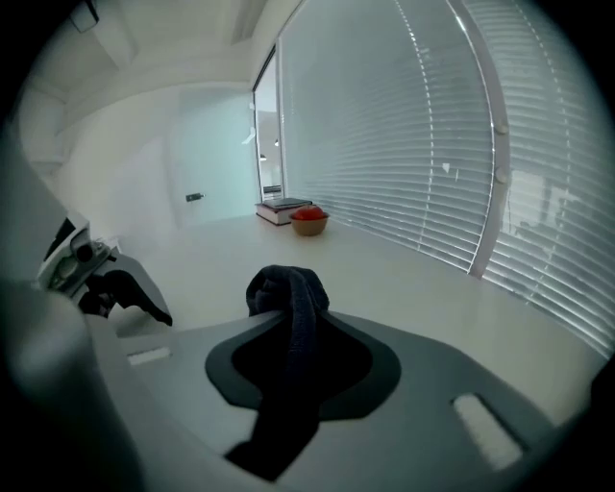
* **range the spot at pixel x=178, y=256 to the spot at pixel x=209, y=248 (inches):** 3.4
* **the spot at pixel x=417, y=292 distance to camera (inches):** 7.1
* **camera range to the spot at pixel x=178, y=256 (inches):** 11.9
